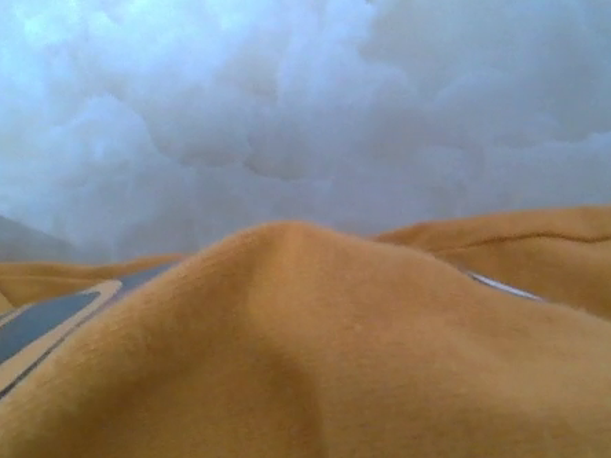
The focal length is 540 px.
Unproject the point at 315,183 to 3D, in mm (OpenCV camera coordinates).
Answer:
(3, -14, 169)

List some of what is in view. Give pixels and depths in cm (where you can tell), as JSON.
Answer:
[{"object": "shirt", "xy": [391, 421]}, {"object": "pale bench", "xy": [336, 77], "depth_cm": 17.0}]

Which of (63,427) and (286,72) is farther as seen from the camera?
(286,72)

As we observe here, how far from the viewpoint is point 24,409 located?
67 millimetres

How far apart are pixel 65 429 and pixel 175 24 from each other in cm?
15.4

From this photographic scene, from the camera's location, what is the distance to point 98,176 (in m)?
0.191

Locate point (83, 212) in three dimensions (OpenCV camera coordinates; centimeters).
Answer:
(-7.7, -0.6, 19.2)

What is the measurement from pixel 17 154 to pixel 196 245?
0.080 meters

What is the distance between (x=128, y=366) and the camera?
7.2cm

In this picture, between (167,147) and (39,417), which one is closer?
(39,417)

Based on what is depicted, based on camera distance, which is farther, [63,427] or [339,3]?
[339,3]

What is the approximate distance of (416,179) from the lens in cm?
16.0

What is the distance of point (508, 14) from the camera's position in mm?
157

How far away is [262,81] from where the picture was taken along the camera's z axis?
0.581ft

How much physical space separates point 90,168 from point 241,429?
145 mm

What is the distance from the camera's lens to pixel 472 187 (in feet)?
0.509

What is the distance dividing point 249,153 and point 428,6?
0.071 m

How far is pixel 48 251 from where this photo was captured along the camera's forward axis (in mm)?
194
